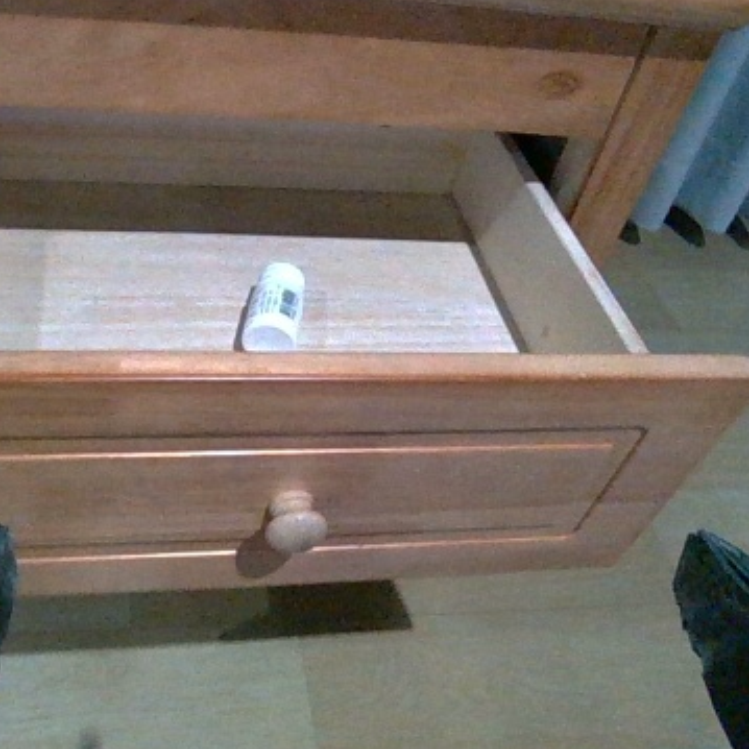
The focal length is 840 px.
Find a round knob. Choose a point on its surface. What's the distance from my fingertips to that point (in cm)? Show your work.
Where the fingertips would meet: pixel (341, 560), depth ≈ 10.2 cm
Round knob: pixel (299, 528), depth ≈ 32.8 cm
Forward = object depth − fingertip depth = 32.8 − 10.2 = 22.6 cm
Right of the fingertips ≈ 0.3 cm
Down from the fingertips ≈ 3.5 cm
Straight-line distance = √(forward² + right² + down²) = √(22.6² + 0.3² + 3.5²) = 22.9 cm
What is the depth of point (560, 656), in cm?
68.9
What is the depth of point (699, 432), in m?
0.35
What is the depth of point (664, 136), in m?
0.45
